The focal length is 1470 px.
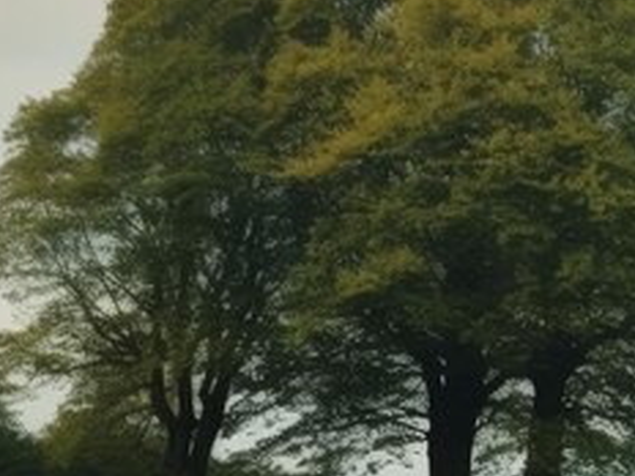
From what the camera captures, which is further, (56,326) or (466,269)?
(56,326)

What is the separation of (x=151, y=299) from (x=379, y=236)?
9.51 meters

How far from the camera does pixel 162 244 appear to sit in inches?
1481

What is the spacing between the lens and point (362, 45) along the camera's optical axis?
34605 millimetres

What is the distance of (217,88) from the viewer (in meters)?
37.2

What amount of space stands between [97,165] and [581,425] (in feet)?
46.1

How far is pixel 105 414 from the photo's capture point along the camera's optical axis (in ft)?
138

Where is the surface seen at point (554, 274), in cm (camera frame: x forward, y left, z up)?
(3072, -500, -77)

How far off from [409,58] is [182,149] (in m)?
7.25

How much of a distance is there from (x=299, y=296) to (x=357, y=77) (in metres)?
5.21

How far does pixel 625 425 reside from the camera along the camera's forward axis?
117ft

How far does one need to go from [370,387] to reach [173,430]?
6268mm

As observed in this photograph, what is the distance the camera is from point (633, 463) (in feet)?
109

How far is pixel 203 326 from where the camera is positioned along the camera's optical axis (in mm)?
37453

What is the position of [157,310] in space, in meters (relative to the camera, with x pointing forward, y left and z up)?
(39.01, 4.20, -1.92)

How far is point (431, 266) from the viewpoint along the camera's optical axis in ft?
107

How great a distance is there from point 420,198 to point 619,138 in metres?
4.49

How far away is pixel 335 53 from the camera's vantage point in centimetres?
3408

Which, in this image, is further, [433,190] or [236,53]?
[236,53]

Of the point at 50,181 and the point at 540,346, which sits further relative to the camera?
the point at 50,181

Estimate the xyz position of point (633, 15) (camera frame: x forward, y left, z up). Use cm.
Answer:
(3160, -685, 484)
